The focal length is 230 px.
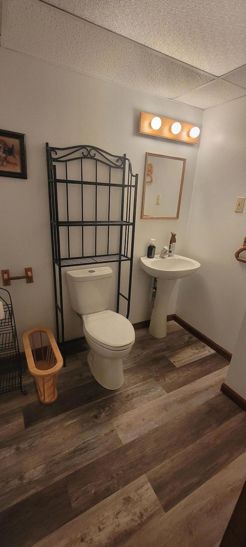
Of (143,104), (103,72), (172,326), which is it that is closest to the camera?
(103,72)

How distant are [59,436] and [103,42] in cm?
220

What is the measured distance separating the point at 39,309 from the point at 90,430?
95cm

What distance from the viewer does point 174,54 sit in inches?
50.8

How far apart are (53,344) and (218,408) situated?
1.26 meters

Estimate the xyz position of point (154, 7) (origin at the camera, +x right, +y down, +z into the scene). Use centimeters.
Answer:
(13, -111, 97)

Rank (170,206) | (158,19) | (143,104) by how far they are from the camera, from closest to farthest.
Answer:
(158,19), (143,104), (170,206)

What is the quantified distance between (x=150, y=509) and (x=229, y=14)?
2227 mm

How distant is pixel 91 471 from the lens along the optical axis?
48.4 inches

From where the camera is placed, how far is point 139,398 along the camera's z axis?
1.66 meters

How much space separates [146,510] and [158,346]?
1256mm

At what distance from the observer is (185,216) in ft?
7.69

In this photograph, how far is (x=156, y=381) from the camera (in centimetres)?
182

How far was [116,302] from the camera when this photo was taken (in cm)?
226

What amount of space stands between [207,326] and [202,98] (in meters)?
1.96

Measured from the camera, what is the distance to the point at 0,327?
5.65ft

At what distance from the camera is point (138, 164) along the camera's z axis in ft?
6.33

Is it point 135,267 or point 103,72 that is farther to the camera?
point 135,267

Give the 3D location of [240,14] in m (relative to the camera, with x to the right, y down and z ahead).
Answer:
(0.49, -1.09, 0.97)

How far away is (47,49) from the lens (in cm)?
130

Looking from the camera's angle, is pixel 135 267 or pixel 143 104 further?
pixel 135 267

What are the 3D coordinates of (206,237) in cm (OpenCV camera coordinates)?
(78, -34, 218)

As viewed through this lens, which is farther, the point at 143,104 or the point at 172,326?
the point at 172,326
